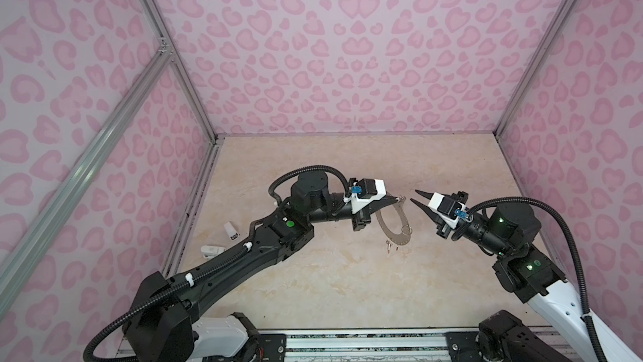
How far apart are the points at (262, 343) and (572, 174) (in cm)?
99.8
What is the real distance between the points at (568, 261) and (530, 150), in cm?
38.5
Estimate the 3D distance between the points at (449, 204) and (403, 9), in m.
0.650
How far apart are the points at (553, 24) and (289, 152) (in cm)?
97.0
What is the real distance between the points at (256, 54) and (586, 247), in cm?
115.9
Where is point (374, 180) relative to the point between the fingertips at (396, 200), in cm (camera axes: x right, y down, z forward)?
-5.9, -4.9, -9.6
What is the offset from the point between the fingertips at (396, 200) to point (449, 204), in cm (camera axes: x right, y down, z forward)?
7.0, -0.8, -12.6
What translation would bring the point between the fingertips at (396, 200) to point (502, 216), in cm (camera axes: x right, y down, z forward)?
15.6, 0.9, -14.1
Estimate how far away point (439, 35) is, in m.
0.960
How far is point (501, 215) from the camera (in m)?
0.516
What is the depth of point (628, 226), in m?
0.733
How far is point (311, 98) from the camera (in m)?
1.139
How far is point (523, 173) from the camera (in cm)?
113.3
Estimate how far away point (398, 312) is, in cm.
81.0
